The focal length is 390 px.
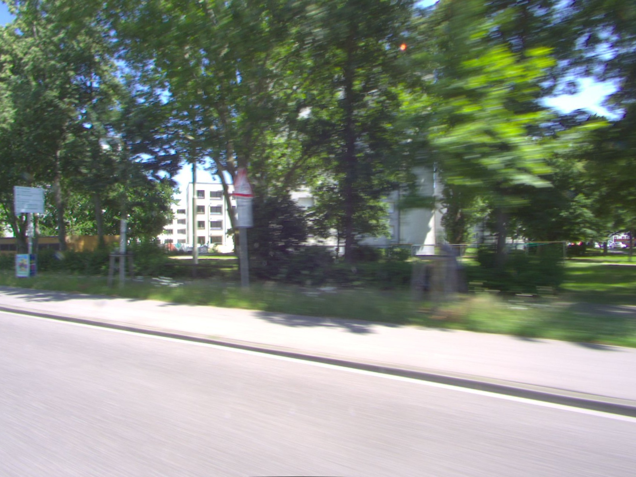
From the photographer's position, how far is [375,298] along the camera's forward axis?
7421 mm

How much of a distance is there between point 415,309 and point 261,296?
3596 mm

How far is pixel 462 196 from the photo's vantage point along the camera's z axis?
7.72 metres

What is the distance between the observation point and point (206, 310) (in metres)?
8.82

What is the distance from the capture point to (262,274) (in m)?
14.7

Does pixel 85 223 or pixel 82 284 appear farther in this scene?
pixel 85 223

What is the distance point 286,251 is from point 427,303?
7.55 m

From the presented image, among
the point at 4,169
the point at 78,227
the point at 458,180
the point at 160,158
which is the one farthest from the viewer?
the point at 78,227

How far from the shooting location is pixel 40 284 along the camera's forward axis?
1343 cm

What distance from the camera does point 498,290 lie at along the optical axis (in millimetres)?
11178

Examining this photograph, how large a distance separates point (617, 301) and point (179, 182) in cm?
1293

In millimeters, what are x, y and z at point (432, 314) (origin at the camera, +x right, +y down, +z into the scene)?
(2368, 1519, 8239)

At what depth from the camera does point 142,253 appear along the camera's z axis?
18613 millimetres

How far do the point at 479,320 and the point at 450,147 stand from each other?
113 inches

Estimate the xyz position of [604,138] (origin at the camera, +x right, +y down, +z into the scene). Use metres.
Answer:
(8.25, -2.77, 11.81)

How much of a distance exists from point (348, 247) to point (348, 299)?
18.9 feet

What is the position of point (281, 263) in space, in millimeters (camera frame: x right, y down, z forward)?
(-1375, 890, 14491)

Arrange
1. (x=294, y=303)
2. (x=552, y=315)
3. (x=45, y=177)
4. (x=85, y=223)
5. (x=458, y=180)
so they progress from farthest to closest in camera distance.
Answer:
(x=85, y=223) > (x=45, y=177) > (x=294, y=303) > (x=458, y=180) > (x=552, y=315)

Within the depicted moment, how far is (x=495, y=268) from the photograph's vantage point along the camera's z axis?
1178 centimetres

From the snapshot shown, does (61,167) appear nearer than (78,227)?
Yes

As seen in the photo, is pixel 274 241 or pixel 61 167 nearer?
pixel 274 241

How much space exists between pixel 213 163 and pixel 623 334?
17.9 metres

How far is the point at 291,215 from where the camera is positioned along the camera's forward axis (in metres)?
14.3
